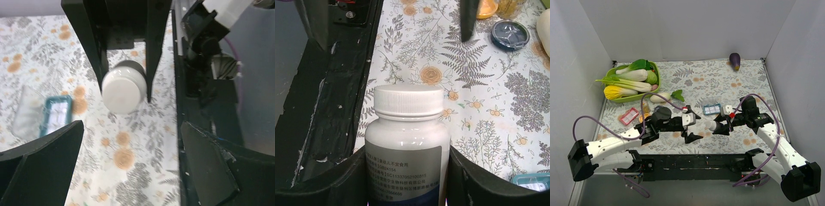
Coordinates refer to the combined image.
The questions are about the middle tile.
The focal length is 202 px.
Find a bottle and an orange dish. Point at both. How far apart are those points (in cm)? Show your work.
Bottle: pixel (409, 102), depth ≈ 9.6 cm
Orange dish: pixel (486, 7), depth ≈ 42.6 cm
Gap across the image ≈ 28.8 cm
Depth gap = 42.6 - 9.6 = 33.0 cm
Straight-line distance = √(gap across the image² + depth gap²) = √(28.8² + 33.0²) = 43.8 cm
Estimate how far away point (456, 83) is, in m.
0.36
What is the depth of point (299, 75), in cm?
36.2
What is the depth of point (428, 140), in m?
0.10
